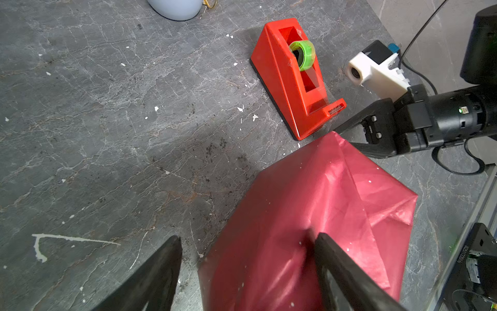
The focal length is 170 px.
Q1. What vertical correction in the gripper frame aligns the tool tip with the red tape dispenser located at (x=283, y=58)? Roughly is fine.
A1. It's 0.08m up in the gripper's frame.

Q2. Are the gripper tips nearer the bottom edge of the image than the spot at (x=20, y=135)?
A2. Yes.

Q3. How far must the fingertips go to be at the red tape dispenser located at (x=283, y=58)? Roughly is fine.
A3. My estimate: 0.22m.

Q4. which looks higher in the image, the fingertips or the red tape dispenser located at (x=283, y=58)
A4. In the image, the red tape dispenser located at (x=283, y=58) appears higher than the fingertips.

